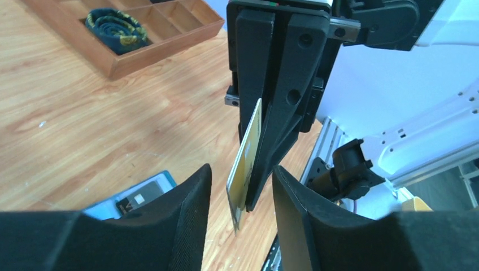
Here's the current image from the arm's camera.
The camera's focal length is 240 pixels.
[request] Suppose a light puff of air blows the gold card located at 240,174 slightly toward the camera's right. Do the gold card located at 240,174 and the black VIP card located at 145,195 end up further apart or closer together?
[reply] further apart
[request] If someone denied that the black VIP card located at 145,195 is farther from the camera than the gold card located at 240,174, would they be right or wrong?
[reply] wrong
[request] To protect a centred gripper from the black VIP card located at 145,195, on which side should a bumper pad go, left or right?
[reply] left
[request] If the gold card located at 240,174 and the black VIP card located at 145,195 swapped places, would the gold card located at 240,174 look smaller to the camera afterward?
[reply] yes
